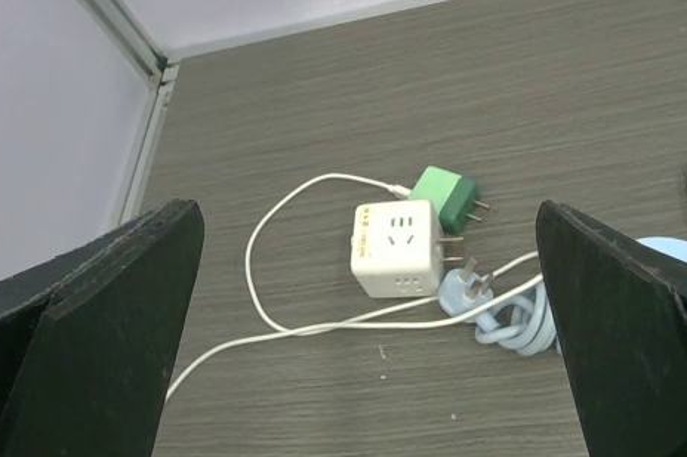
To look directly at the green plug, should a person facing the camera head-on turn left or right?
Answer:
left
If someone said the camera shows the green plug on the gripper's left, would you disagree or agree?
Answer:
disagree
